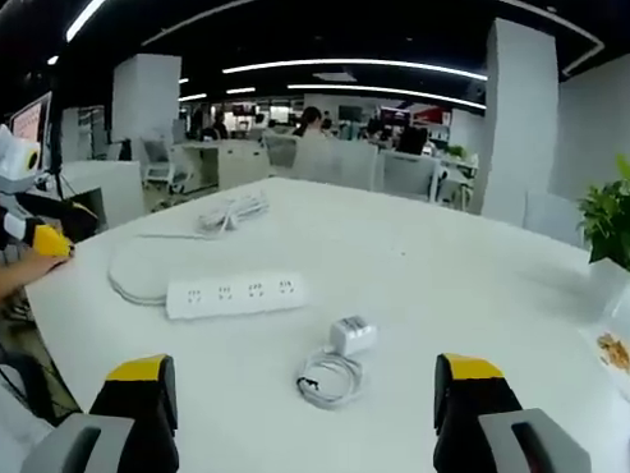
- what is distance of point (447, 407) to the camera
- Point (447, 407) sits about 0.068m away.
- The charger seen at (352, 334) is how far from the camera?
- Somewhere near 0.292m.
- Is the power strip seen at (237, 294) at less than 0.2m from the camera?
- no
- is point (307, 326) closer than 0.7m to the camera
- yes
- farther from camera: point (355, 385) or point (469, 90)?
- Looks like point (469, 90).
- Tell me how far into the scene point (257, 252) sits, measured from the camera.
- Its depth is about 0.547m.
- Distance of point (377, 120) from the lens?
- Maybe 4.801m.
